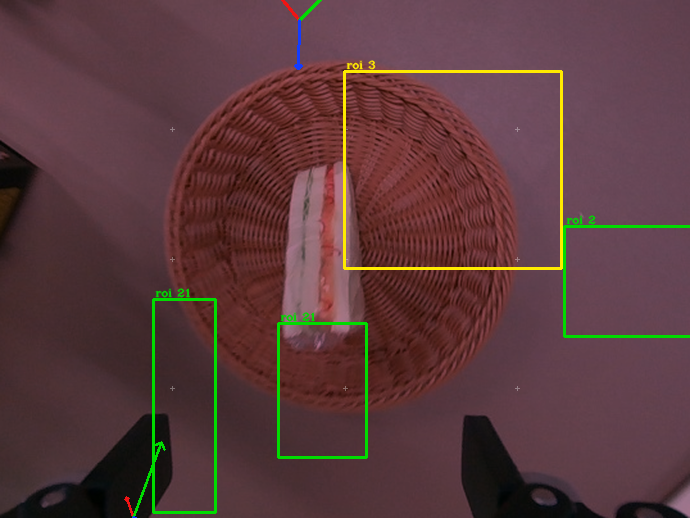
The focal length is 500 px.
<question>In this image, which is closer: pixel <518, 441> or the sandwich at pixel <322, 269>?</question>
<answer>the sandwich at pixel <322, 269></answer>
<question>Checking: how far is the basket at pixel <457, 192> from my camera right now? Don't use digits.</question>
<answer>forty-two centimetres</answer>
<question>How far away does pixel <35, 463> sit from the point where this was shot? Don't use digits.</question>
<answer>fifty-eight centimetres</answer>
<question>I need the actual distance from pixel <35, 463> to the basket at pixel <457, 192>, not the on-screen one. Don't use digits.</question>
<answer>fifty-six centimetres</answer>
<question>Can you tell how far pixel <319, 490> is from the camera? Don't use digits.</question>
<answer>fifty-three centimetres</answer>
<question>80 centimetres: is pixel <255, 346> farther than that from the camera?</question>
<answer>no</answer>
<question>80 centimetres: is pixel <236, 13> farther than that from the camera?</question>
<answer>no</answer>
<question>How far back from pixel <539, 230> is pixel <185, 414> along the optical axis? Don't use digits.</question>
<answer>ten centimetres</answer>
